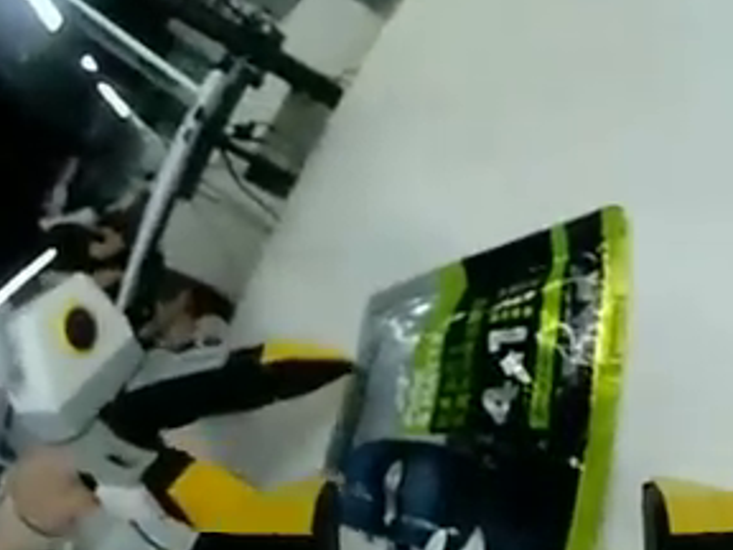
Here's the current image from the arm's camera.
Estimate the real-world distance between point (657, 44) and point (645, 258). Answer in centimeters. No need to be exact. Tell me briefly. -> Roughly 9 cm in a straight line.
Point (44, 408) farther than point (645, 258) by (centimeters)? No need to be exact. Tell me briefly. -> Depth difference is 9 cm.
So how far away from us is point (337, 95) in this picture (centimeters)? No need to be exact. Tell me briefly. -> Close to 71 cm.
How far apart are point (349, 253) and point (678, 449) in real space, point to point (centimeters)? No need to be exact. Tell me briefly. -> Approximately 26 cm.
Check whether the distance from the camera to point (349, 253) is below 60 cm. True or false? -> true
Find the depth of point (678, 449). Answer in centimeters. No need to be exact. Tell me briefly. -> About 11 cm.
